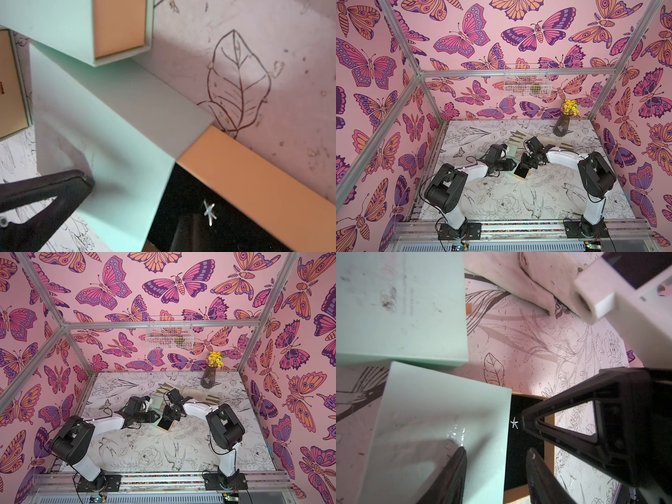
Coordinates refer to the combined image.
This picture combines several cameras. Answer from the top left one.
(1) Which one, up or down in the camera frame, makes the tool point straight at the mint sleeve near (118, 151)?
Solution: up
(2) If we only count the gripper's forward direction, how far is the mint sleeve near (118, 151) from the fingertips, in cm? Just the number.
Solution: 2.0
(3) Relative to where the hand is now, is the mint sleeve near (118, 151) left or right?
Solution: left
